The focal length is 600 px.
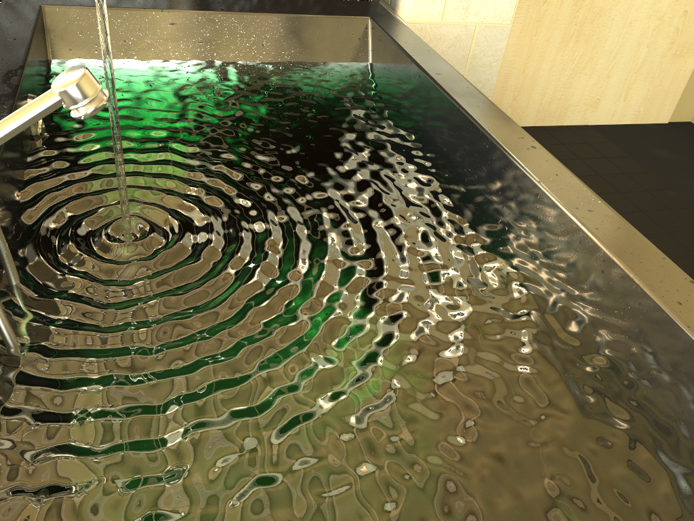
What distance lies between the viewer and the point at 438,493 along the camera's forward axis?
69 cm

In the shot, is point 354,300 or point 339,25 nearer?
point 354,300

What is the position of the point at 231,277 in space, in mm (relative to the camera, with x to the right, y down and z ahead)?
(-182, 41, 947)

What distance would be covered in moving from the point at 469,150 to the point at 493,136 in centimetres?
9

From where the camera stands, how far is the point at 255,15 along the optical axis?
1.68 meters

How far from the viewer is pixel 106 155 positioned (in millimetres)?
1186

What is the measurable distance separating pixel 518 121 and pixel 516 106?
0.09 metres

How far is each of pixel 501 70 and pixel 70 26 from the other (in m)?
2.03

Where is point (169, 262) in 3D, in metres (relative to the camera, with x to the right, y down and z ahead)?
(-0.28, 0.02, 0.96)

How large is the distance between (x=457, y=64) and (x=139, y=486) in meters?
2.18

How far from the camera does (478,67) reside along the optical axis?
249 centimetres

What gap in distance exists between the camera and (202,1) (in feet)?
5.61

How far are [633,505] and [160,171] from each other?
0.96 metres

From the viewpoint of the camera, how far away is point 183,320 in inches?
33.7

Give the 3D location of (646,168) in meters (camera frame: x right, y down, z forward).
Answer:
(1.47, -0.41, 2.95)

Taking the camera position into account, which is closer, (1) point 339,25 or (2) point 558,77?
(1) point 339,25

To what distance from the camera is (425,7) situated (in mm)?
2269

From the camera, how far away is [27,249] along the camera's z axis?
0.94 m

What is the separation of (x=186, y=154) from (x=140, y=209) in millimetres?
228

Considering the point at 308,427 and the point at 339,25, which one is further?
the point at 339,25

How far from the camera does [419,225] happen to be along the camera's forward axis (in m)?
1.13

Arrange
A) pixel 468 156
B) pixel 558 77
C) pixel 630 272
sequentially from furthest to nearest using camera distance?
pixel 558 77
pixel 468 156
pixel 630 272

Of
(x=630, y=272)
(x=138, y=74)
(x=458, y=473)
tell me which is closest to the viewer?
(x=458, y=473)
